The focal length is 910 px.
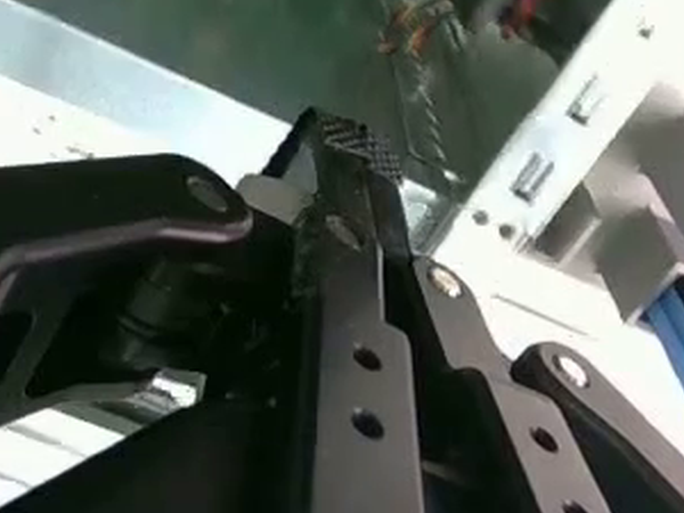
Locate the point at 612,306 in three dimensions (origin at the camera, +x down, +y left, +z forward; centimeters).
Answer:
(2.4, -13.0, 44.8)

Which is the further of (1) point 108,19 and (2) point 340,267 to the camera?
(1) point 108,19

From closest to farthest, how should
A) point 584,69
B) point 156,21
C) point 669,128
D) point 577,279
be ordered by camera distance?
point 584,69 < point 156,21 < point 669,128 < point 577,279

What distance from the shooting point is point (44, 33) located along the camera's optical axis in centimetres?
20.0

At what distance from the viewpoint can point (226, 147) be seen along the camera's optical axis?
0.218 m

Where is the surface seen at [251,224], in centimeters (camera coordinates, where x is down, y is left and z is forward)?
(-0.4, 1.2, 11.7)

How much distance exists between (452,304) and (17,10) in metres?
0.131

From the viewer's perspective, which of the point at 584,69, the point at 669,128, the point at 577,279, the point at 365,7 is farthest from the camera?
the point at 577,279

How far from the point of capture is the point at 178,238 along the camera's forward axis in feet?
0.344

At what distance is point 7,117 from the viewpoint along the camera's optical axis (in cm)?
21.2

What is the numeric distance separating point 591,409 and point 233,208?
50 mm

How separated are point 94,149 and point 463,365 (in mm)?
138

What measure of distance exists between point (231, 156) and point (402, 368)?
132mm

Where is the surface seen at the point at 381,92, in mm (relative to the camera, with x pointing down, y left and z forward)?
(-47, -11, 258)

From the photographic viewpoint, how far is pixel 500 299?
44.8cm

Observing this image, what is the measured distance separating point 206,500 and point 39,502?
14 mm

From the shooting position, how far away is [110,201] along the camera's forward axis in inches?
3.97

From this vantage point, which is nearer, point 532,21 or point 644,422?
point 644,422

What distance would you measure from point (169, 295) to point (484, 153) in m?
0.153

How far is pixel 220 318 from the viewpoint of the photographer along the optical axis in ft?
0.373

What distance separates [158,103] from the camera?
0.211m

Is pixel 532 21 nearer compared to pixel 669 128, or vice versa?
pixel 532 21

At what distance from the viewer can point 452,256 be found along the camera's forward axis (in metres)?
0.221
